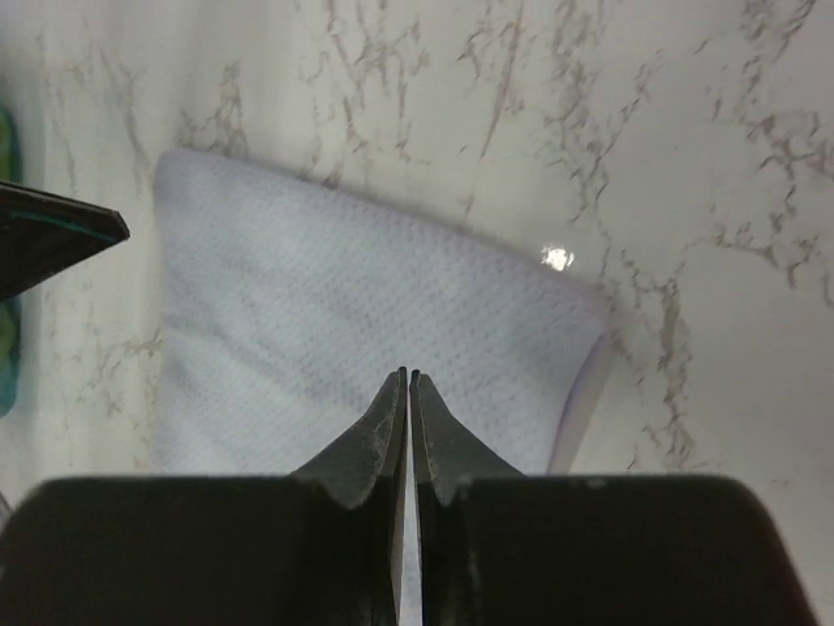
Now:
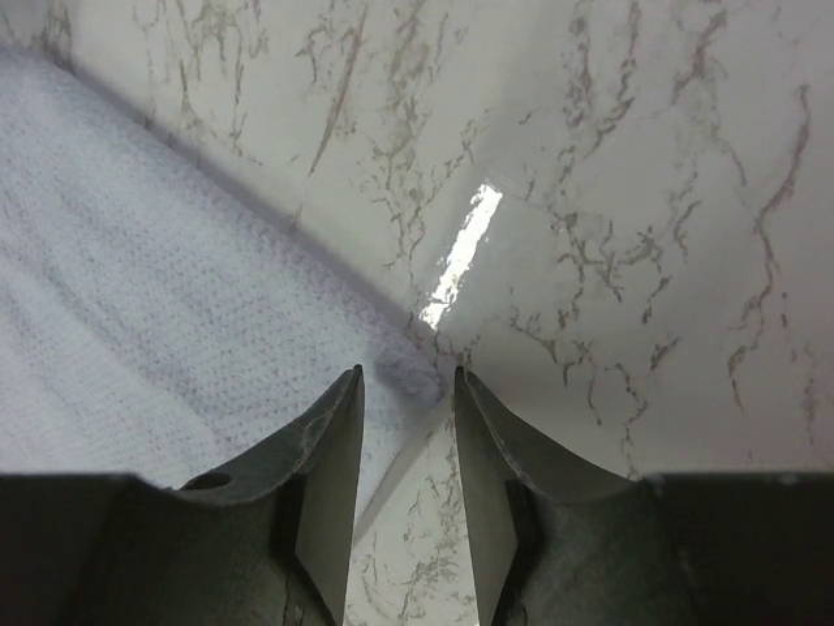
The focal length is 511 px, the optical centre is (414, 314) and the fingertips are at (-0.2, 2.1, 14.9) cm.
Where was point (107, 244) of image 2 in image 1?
[266, 286]
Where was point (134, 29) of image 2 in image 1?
[300, 85]
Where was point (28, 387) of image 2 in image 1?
[195, 446]
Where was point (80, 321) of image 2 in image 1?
[244, 365]
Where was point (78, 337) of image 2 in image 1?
[243, 381]
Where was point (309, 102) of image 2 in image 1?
[474, 95]
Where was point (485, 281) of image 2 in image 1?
[681, 207]
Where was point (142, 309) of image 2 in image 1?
[302, 336]
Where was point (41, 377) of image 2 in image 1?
[207, 432]
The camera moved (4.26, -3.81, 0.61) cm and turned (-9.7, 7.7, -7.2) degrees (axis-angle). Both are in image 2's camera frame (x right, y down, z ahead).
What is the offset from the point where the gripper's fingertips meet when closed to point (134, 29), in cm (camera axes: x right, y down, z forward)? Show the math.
In image 1: (300, 85)
Lens distortion: small
With the camera's turn undone = (300, 85) rotated by (9.7, -7.7, 7.2) degrees = (250, -60)
Shift in x = 250 - 134 = 116 px
Pixels from centre = 250 - 414 = -164 px
Depth = (focal length * move right - pixels from centre * move ahead) / shift = (511 * 4.26 - (-164) * 0.61) / 116 = (2176.86 - (-100.04)) / 116 = 2276.9 / 116 = 19.6 cm
Right of the camera: about -10.8 cm
Down from the camera: about -11.0 cm
Offset = (right, down, depth) - fingertips = (-10.8, -11.0, 19.6) - (-0.2, 2.1, 14.9) = (-10.6, -13.1, 4.7) cm
Would the fingertips close on that exact spot? no
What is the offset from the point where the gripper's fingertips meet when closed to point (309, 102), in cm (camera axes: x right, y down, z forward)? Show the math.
In image 1: (474, 95)
Lens distortion: small
With the camera's turn undone = (474, 95) rotated by (9.7, -7.7, 7.2) degrees = (442, -7)
Shift in x = 442 - 309 = 133 px
Pixels from centre = 442 - 414 = 28 px
Depth = (focal length * move right - pixels from centre * move ahead) / shift = (511 * 4.26 - 28 * 0.61) / 133 = (2176.86 - 17.08) / 133 = 2159.78 / 133 = 16.2 cm
Right of the camera = (x - centre x) * depth / focal length = (309 - 414) * 16.2 / 511 = -3.3 cm
Down from the camera = (y - centre y) * depth / focal length = (102 - 314) * 16.2 / 511 = -6.7 cm
Offset = (right, down, depth) - fingertips = (-3.3, -6.7, 16.2) - (-0.2, 2.1, 14.9) = (-3.1, -8.8, 1.3) cm
Would the fingertips close on that exact spot? no
